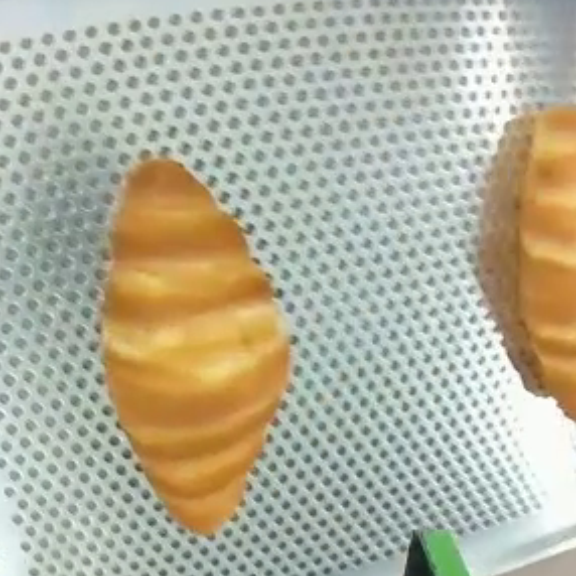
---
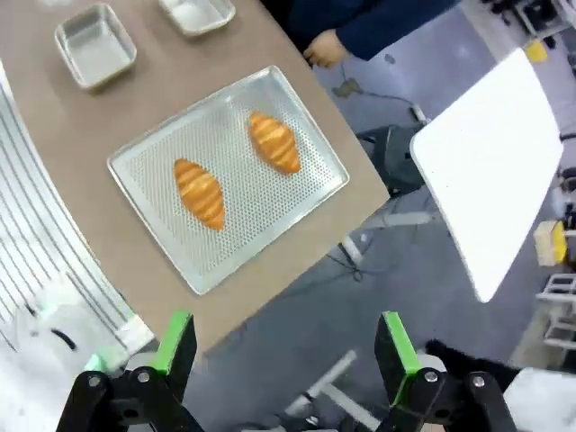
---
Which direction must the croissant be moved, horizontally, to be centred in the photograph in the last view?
Right
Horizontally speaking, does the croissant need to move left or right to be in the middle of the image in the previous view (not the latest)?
Right
